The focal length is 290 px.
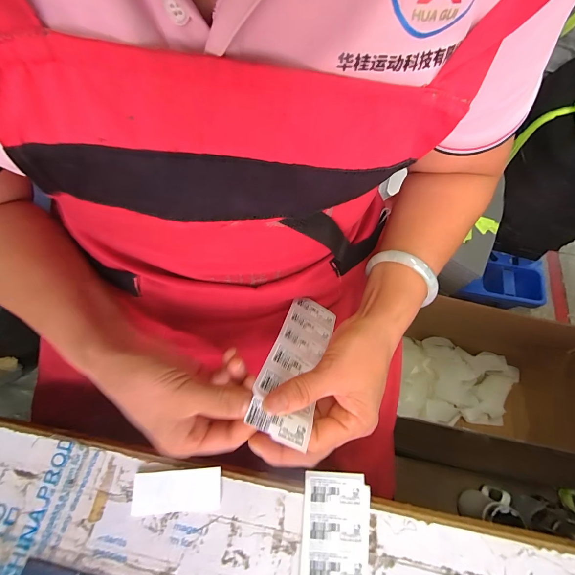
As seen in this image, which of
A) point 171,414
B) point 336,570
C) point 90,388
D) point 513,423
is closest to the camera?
point 171,414

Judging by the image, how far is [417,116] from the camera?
178mm

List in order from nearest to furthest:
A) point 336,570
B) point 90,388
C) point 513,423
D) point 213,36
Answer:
point 213,36
point 336,570
point 90,388
point 513,423

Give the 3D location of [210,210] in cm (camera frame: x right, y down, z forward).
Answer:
(-5.1, -5.1, 19.2)

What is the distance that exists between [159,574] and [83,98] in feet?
1.128

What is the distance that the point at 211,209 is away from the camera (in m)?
0.192

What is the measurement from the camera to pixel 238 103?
0.154m

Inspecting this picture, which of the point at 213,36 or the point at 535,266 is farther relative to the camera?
the point at 535,266

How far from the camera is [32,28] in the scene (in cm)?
12.1

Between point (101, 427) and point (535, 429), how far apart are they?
1125 mm

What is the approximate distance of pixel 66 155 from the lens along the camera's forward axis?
15.7cm

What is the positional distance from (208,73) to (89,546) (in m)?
0.364

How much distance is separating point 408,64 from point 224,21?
93 mm

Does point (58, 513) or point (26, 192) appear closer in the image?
point (58, 513)

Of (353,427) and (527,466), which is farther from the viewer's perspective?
(527,466)

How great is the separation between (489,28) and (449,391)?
103.3 cm

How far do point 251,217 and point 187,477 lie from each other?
235 millimetres

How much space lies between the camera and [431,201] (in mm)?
290

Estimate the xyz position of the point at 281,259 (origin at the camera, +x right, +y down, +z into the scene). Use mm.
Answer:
(-5, -26, 271)

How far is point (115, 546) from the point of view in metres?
0.246

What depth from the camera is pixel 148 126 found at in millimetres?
153

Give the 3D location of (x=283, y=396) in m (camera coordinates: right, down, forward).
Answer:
(-0.003, 0.078, 0.208)

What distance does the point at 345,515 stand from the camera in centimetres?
24.6
